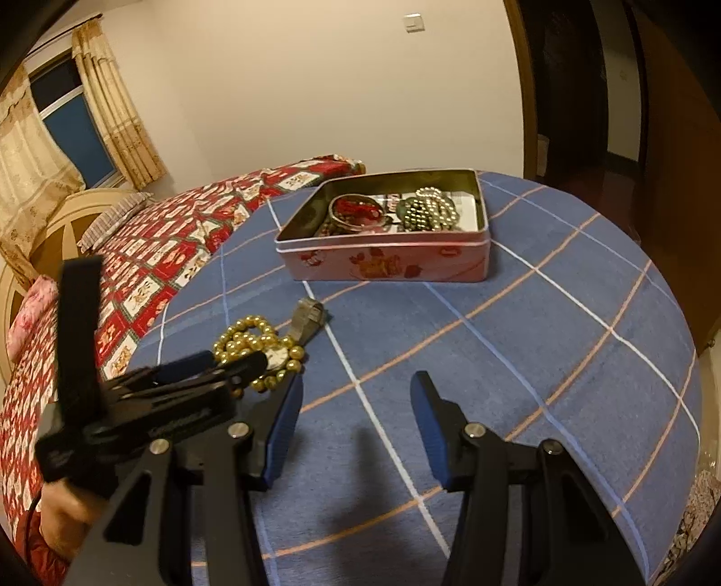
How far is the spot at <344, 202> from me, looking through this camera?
0.298m

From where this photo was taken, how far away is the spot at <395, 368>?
0.184m

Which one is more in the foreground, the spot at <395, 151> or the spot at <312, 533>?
The spot at <312, 533>

